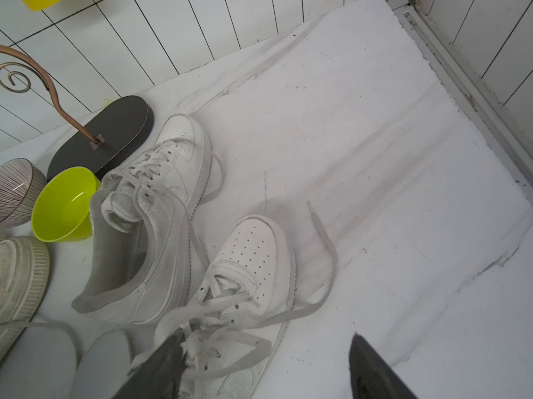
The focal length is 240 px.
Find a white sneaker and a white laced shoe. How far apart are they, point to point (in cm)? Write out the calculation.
White sneaker: at (145, 201), depth ≈ 25.0 cm
White laced shoe: at (233, 318), depth ≈ 22.5 cm
Gap across the image ≈ 14.1 cm
Depth gap = 25.0 - 22.5 = 2.5 cm
Straight-line distance = sqrt(gap across the image^2 + depth gap^2) = sqrt(14.1^2 + 2.5^2) = 14.3 cm
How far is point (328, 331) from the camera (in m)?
0.26
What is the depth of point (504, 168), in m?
0.28
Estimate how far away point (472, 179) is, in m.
0.28
